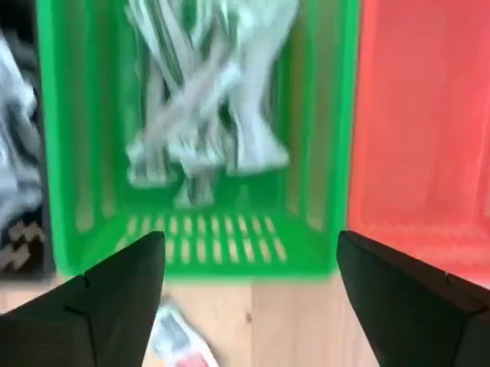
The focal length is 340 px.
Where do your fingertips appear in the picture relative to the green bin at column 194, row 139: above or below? The fingertips appear below the green bin at column 194, row 139 in the picture.
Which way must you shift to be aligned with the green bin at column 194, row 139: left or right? Should be left.
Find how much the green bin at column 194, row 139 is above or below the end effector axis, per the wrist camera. Should be 2.3 cm up.
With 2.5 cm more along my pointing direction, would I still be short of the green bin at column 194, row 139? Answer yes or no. Yes.
